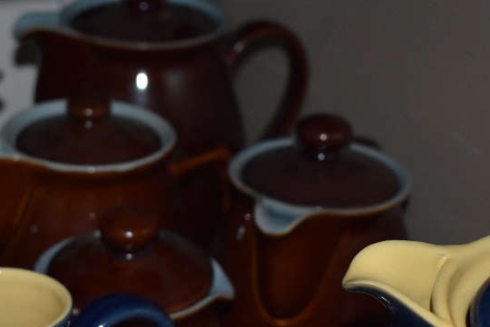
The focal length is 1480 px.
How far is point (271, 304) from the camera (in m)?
0.76
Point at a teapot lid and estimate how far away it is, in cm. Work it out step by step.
Position in the image: (133, 261)
Endpoints: (57, 254), (212, 270)
Apparent size = √((212 - 57)² + (270 - 254)²) = 156 px
True size ≈ 7.5 cm
Distance from the camera = focal length × true size / apparent size = 1480 × 7.5 / 156 = 71.2 cm
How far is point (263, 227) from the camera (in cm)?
74.0
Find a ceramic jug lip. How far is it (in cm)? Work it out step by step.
Position in the image: (126, 44)
Endpoints: (18, 20), (224, 24)
Apparent size = √((224 - 18)² + (24 - 20)²) = 206 px
True size ≈ 12.8 cm
Distance from the camera = focal length × true size / apparent size = 1480 × 12.8 / 206 = 92.0 cm
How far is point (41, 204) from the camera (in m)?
0.77
